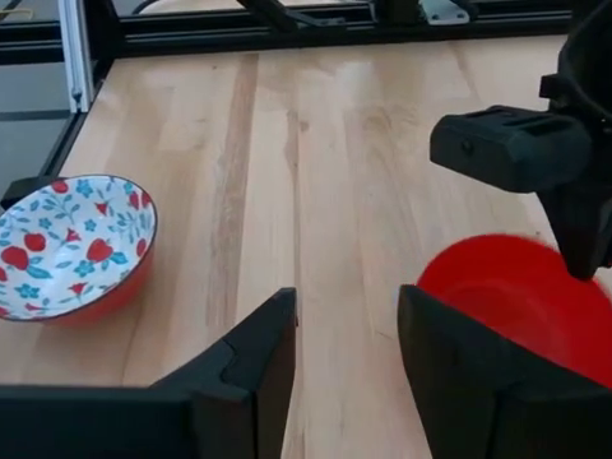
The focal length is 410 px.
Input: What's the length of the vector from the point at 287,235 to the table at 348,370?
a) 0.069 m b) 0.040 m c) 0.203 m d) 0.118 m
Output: d
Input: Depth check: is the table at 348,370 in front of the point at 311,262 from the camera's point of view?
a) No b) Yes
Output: b
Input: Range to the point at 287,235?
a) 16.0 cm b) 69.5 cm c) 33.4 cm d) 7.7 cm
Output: c
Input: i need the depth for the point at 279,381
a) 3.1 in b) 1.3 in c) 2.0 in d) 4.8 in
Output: a
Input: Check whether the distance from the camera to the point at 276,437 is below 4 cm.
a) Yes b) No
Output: b
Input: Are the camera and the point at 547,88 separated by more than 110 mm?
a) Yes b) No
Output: a
